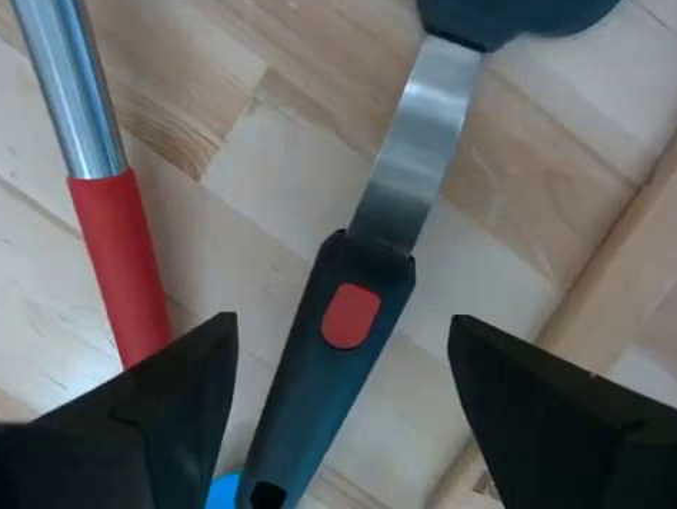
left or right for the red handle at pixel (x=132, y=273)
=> Left for the red handle at pixel (x=132, y=273).
